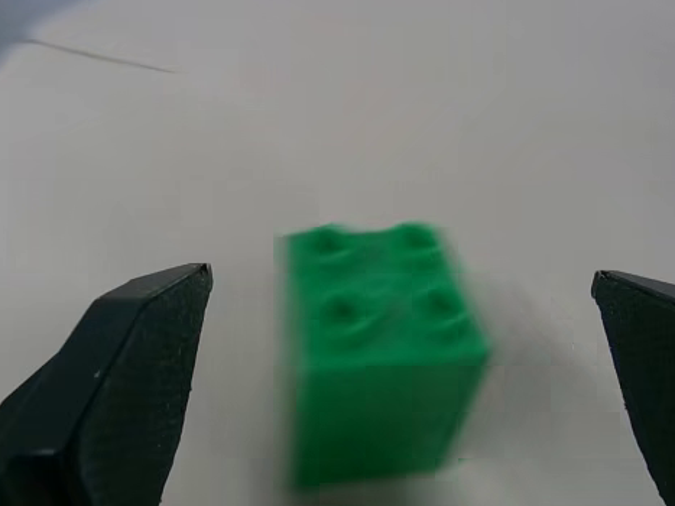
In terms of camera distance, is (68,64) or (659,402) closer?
(659,402)

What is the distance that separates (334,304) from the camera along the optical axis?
0.347ft

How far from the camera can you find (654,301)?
8.1 centimetres

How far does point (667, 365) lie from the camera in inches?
3.00

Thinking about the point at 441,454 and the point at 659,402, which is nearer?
the point at 659,402

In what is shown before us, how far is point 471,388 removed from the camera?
0.103 m

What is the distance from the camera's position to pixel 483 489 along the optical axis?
114 millimetres

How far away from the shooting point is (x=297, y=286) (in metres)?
0.110

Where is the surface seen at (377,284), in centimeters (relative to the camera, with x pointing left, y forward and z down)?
(-0.8, 11.2, 0.6)

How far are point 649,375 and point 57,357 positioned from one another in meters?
0.079

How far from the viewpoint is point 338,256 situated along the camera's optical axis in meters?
0.117

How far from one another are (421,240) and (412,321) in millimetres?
25

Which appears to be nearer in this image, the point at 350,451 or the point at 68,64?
the point at 350,451

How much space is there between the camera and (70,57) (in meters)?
0.267

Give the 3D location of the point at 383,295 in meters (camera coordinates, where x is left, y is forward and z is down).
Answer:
(-0.009, 0.108, 0.008)

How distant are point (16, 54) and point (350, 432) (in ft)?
0.826
